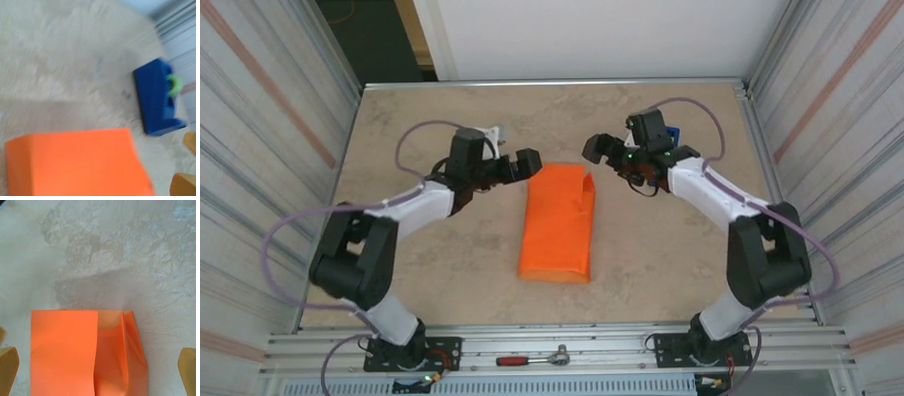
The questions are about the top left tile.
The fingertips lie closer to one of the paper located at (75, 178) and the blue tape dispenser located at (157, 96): the paper.
